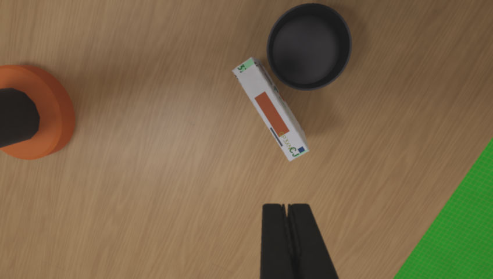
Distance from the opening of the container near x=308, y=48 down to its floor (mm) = 29
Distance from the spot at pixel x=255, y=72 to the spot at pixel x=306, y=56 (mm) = 63
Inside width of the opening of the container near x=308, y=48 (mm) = 56
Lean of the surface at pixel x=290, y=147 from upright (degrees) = 90
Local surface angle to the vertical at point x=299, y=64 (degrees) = 90
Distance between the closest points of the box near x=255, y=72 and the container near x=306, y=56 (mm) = 6
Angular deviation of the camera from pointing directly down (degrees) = 16
